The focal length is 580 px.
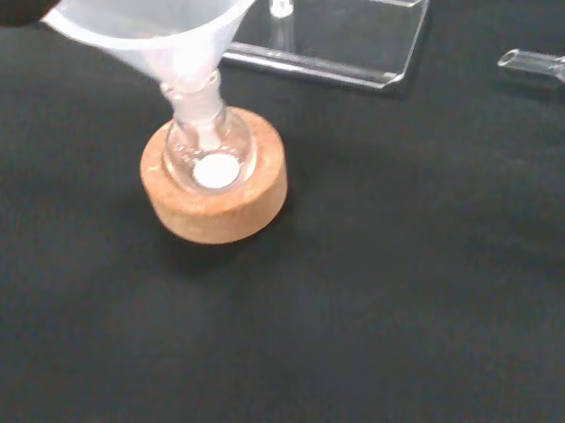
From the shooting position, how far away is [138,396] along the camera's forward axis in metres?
0.27

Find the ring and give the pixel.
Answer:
[217,207]

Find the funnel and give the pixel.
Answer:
[161, 24]

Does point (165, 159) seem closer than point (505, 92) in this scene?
Yes

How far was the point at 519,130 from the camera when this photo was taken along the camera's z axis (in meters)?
0.35

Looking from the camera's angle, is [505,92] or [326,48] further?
[326,48]

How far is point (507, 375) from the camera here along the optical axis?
0.27 meters

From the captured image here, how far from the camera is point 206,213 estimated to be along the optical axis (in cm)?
29.6

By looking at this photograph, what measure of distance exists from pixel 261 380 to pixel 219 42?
15.4 centimetres

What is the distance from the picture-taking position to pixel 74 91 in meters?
0.39

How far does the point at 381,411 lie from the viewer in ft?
0.86

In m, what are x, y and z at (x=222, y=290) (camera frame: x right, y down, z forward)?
(-0.031, 0.041, 0.301)

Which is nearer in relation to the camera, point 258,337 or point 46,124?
point 258,337

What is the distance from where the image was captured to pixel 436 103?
1.215 feet

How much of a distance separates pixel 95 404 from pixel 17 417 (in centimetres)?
3.6

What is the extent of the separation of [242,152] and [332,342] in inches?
4.26

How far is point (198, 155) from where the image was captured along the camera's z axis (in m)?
0.30

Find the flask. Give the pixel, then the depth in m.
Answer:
(206, 154), 0.298 m

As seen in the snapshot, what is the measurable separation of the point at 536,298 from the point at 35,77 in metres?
0.34

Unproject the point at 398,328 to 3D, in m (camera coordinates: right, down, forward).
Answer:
(0.057, 0.058, 0.285)
